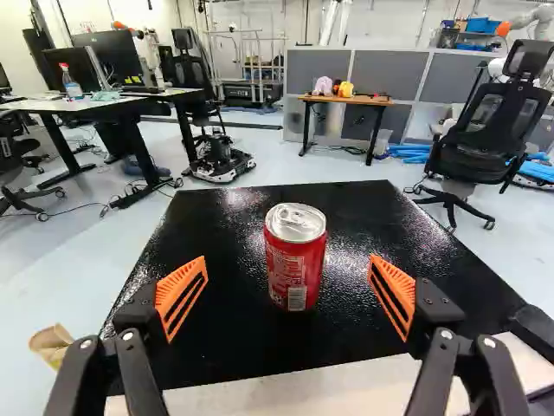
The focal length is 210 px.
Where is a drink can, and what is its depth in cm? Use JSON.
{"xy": [294, 264], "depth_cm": 17.5}
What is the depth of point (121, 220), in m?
1.632
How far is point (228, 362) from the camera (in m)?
0.183
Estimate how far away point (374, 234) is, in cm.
32.7
